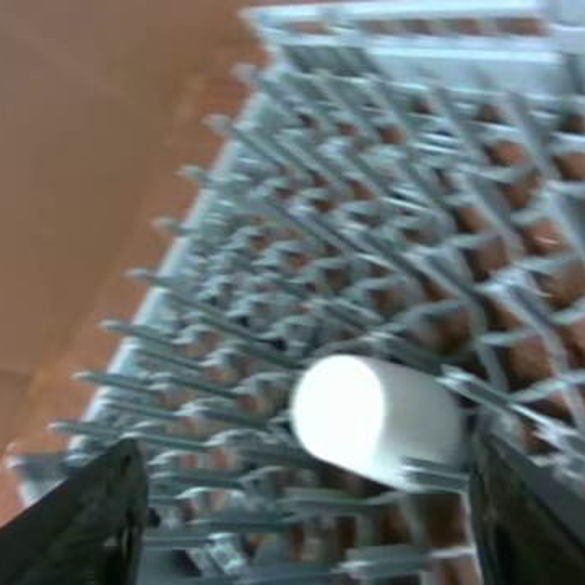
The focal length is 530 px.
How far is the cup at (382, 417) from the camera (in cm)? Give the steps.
True size ≈ 6.2 cm
Endpoints: (363, 476), (399, 366)
Size in pixels = sqrt((399 - 363)^2 + (476 - 366)^2) = 116 px
Depth = focal length * true size / size in pixels = 530 * 6.2 / 116 = 28.3 cm
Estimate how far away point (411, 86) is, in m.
0.452
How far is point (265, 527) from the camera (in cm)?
40.2
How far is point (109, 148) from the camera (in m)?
0.677
